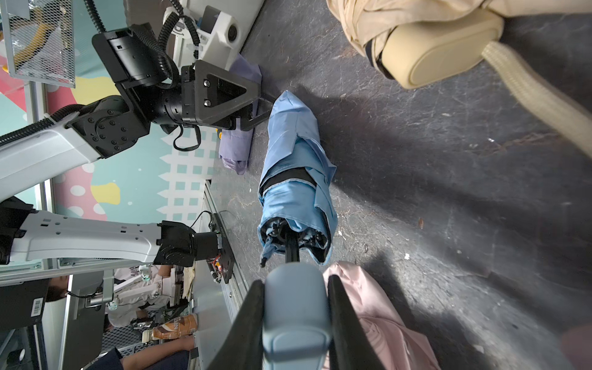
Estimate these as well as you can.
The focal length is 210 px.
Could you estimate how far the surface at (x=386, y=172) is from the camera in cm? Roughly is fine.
Around 17 centimetres.
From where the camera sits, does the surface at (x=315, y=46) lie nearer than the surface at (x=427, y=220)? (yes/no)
No.
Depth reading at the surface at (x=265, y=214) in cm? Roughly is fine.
Around 13 centimetres.
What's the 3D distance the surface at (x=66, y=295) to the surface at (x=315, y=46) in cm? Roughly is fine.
Around 111 centimetres.
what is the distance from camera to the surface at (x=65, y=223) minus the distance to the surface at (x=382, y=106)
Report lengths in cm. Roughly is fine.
Around 18 centimetres.
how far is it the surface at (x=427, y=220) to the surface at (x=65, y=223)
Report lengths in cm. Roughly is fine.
Around 52 centimetres.
